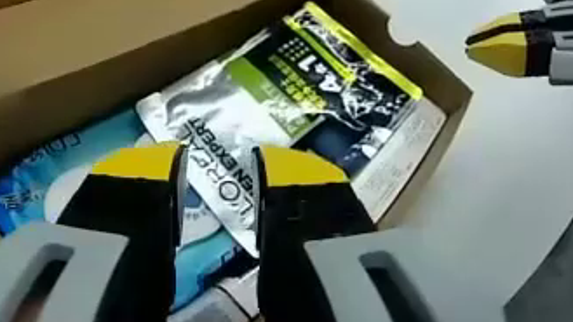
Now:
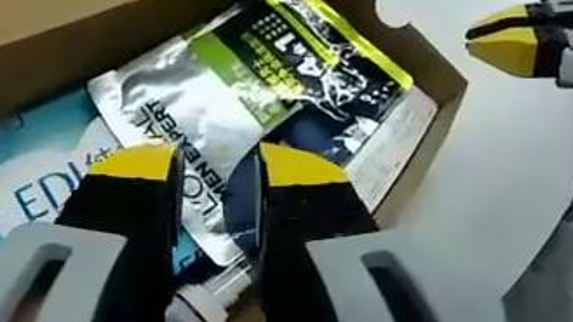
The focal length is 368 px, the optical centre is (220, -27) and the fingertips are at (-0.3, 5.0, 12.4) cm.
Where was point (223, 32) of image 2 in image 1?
[253, 55]
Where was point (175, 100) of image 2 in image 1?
[213, 116]
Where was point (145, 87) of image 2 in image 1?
[186, 106]
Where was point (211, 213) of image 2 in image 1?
[247, 213]
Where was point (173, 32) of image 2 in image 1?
[209, 56]
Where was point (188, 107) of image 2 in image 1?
[225, 122]
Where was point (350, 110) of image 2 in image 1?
[367, 121]
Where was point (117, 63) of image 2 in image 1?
[161, 86]
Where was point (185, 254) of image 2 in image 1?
[225, 250]
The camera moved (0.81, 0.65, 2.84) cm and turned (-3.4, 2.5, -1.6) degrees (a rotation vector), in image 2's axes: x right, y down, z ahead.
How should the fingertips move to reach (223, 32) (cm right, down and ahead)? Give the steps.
Match in image 1: (253, 55)
Lens distortion: small
Corrected for the turn = (253, 55) rotated by (3.4, -2.5, 1.6) degrees = (235, 33)
Shift in x = 235 - 223 = 12 px
Pixels from centre = 235 - 220 = 15 px
Depth = (focal length × move right - pixels from centre × move ahead) / shift = (368 × 0.81 - 15 × 2.84) / 12 = (298.08 - 42.6) / 12 = 255.48 / 12 = 21.3 cm
Right of the camera = (x - centre x) × depth / focal length = (223 - 220) × 21.3 / 368 = 0.2 cm
Down from the camera = (y - centre y) × depth / focal length = (32 - (-27)) × 21.3 / 368 = 3.4 cm
Offset = (right, down, depth) - fingertips = (0.2, 3.4, 21.3) - (-0.3, 5.0, 12.4) = (0.5, -1.6, 8.9) cm
Between the fingers? no
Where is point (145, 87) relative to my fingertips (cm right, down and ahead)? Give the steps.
Match in image 1: (186, 106)
Lens distortion: too large to triangulate
Depth ≈ 18.6 cm
Right of the camera ≈ -4.0 cm
Down from the camera ≈ 6.1 cm
Offset = (right, down, depth) - fingertips = (-4.0, 6.1, 18.6) - (-0.3, 5.0, 12.4) = (-3.7, 1.1, 6.2) cm
Between the fingers? no
